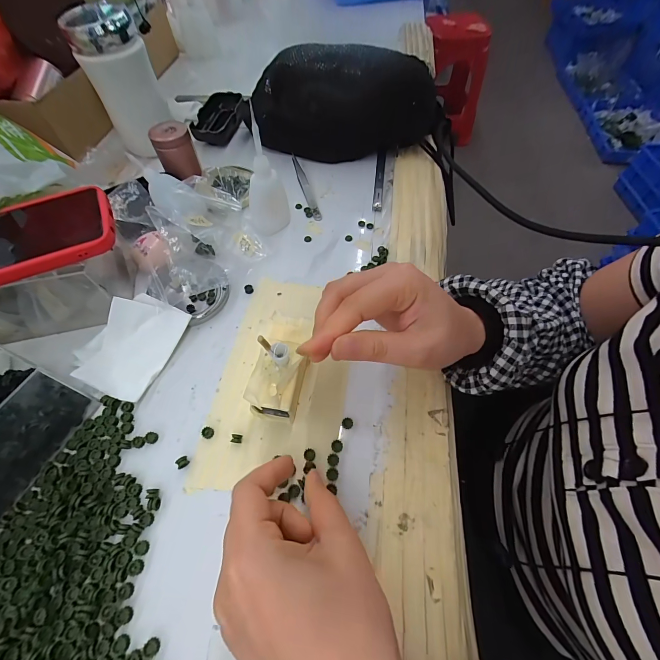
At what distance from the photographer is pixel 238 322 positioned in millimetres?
304

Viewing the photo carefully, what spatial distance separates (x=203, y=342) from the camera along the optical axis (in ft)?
0.96

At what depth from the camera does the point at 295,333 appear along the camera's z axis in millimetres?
259

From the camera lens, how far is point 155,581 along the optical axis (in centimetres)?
20.5

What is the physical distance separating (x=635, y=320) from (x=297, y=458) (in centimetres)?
25.9

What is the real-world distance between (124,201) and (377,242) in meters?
0.28

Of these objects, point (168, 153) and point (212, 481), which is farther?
point (168, 153)

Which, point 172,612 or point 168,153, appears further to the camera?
point 168,153

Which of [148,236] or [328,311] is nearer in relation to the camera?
[328,311]

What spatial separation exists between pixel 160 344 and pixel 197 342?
0.105 ft

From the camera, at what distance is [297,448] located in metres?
0.24

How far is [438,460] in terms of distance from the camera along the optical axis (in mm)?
243

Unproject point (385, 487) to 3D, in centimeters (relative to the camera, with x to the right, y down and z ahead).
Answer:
(4.1, 11.6, 23.2)

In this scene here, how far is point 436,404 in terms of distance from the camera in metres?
0.26

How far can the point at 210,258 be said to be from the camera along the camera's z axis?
0.34m

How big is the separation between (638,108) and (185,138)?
2.63 metres

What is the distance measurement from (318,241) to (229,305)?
126mm

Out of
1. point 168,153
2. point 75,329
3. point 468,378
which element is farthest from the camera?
point 168,153

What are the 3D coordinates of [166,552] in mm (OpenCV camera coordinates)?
(-112, 152, 213)

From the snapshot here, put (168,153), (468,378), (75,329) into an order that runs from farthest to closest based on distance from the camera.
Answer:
(168,153)
(75,329)
(468,378)

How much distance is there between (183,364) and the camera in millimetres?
282

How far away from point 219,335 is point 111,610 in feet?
0.65

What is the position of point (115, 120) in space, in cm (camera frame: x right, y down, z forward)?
(-28.2, -27.5, 40.6)
